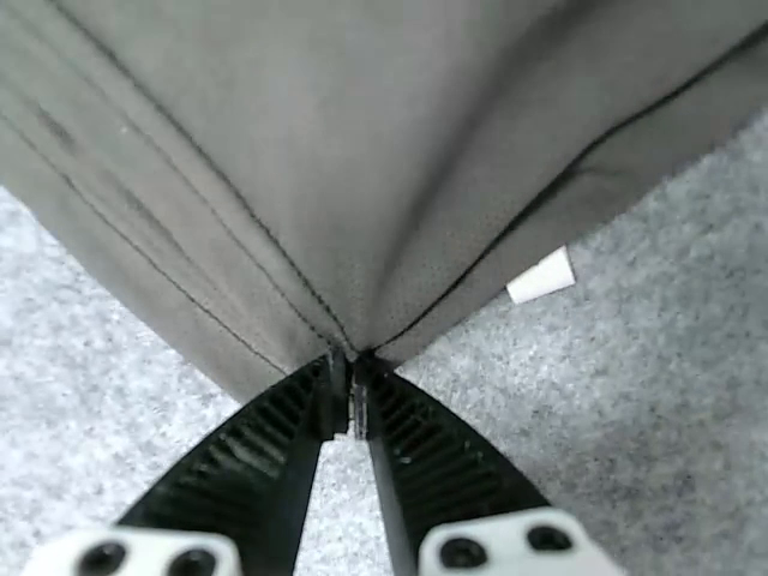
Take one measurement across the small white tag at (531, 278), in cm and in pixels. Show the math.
Physical size ≈ 1.5 cm
Endpoints: (506, 288), (570, 264)
Apparent size = √((570 - 506)² + (288 - 264)²) = 68 px
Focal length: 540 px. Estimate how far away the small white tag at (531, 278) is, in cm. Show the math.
Depth = focal length × physical size / apparent size = 540 × 1.5 / 68 = 11.9 cm
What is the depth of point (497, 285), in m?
0.133
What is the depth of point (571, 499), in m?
0.133
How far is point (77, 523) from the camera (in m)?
0.143
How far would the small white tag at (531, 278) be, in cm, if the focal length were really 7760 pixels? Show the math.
Depth = focal length × physical size / apparent size = 7760 × 1.5 / 68 = 171.2 cm
